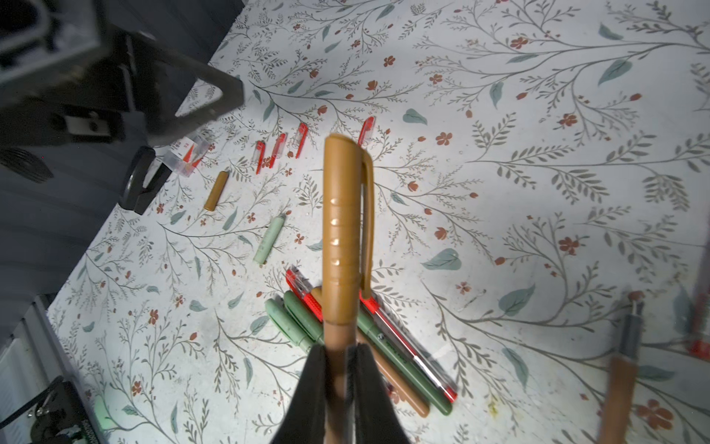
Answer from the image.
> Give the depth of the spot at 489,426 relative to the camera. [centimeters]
18.3 centimeters
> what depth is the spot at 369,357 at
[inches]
3.3 inches
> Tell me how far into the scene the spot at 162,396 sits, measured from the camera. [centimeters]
29.1 centimeters
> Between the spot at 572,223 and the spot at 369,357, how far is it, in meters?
0.221 meters
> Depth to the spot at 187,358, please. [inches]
11.6 inches
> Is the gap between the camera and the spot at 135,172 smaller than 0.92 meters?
Yep
